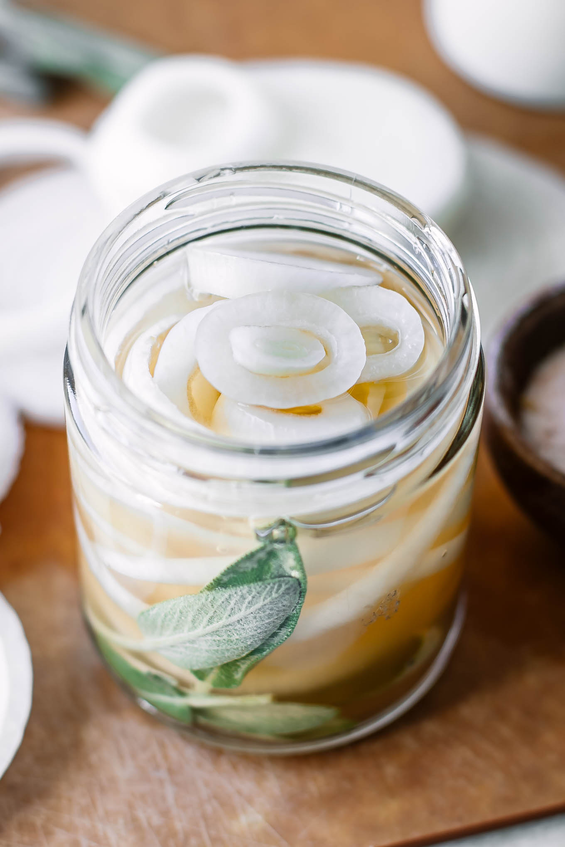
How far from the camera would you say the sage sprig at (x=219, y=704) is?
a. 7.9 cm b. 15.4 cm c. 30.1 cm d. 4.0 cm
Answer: c. 30.1 cm
